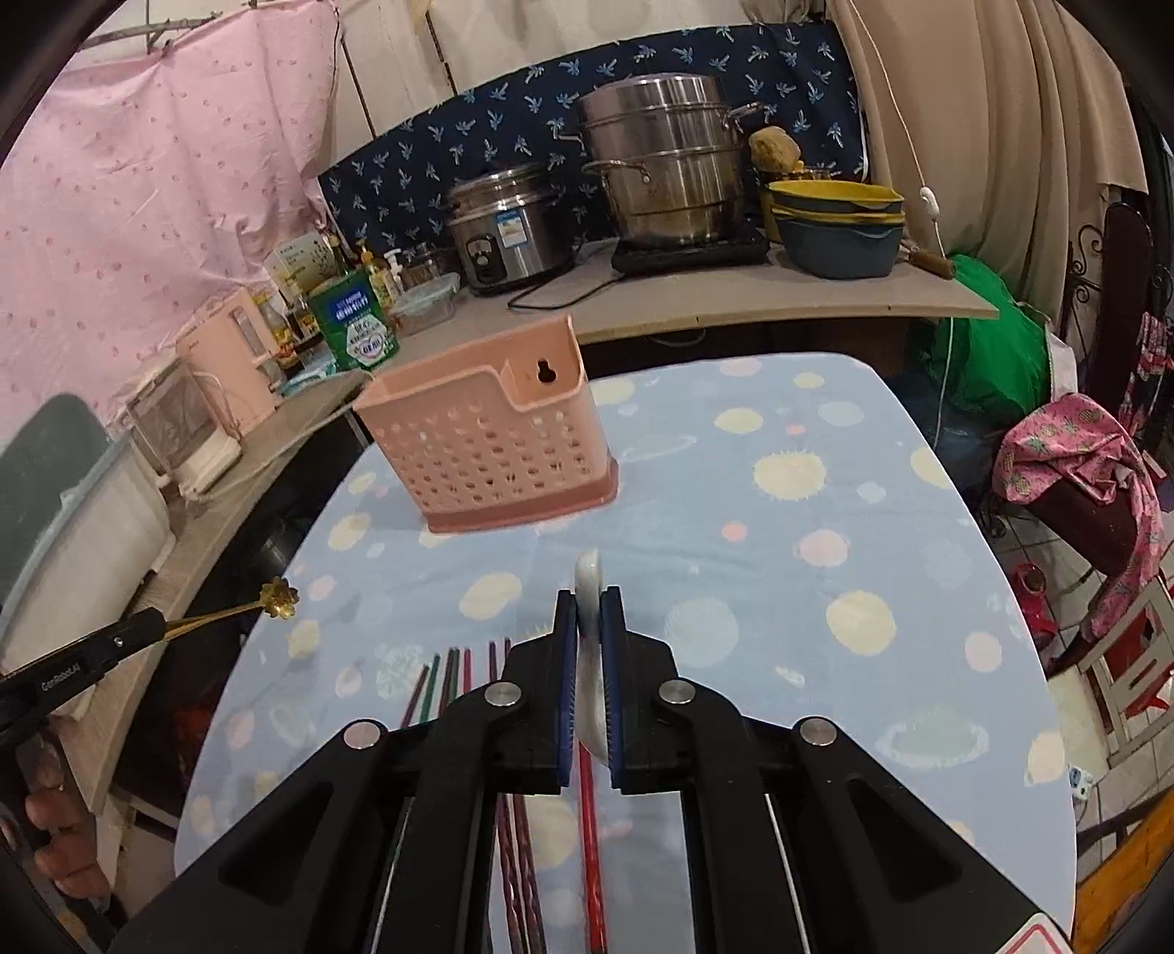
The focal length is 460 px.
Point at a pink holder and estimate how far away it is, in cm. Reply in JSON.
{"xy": [491, 432], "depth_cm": 34.1}
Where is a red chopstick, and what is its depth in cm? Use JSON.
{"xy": [593, 859], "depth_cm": 18.3}
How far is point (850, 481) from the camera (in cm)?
32.7
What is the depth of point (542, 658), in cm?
8.7
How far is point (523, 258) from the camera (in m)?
0.83
